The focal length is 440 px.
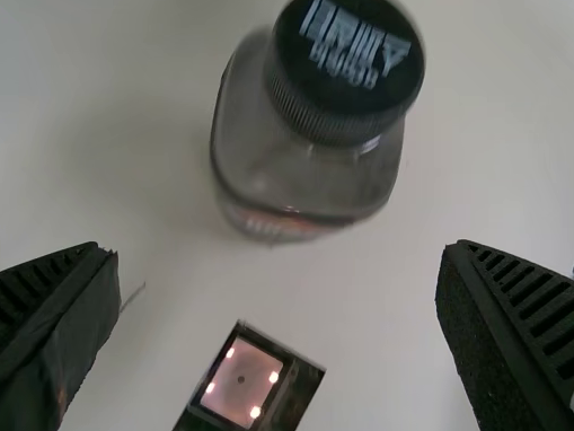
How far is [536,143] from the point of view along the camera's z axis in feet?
0.96

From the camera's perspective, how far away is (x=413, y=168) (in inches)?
10.90

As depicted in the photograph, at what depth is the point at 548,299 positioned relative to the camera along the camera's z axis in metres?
0.09

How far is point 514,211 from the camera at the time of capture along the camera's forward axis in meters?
0.28

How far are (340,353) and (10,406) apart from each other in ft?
0.67

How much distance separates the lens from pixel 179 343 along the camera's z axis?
241 mm

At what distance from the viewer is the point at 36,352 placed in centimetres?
7.8

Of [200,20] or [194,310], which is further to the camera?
[200,20]

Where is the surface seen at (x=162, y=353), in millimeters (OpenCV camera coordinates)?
(-66, 74, 239)

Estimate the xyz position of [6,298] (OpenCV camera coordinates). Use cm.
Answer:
(-5.6, 1.7, 9.0)

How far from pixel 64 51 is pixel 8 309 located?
0.21 m

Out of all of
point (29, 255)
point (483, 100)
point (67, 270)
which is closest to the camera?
point (67, 270)

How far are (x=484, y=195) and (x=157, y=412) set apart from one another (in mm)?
235

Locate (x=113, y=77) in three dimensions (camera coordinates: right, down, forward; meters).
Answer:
(-0.100, -0.079, 0.257)

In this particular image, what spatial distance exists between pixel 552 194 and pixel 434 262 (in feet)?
0.33

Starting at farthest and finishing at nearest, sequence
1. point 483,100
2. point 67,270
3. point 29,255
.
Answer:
point 483,100
point 29,255
point 67,270

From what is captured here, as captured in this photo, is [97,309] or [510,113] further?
[510,113]

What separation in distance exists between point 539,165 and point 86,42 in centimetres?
29.8

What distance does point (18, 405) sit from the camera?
2.87 inches

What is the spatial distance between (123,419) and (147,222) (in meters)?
0.10

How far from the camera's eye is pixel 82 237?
0.24 metres

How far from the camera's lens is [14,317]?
0.08m

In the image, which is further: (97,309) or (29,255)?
(29,255)
